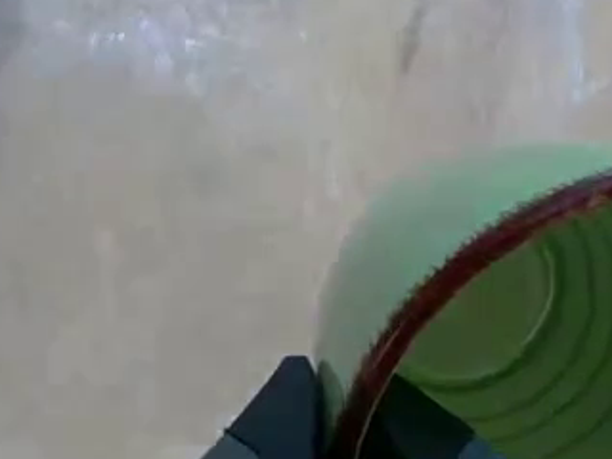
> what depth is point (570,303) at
14.5 centimeters
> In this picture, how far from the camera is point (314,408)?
8.0 centimeters
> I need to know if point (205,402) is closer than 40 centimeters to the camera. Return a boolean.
true
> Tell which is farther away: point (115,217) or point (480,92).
point (480,92)
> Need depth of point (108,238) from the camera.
21.7 centimeters
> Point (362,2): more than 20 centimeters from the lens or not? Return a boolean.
true
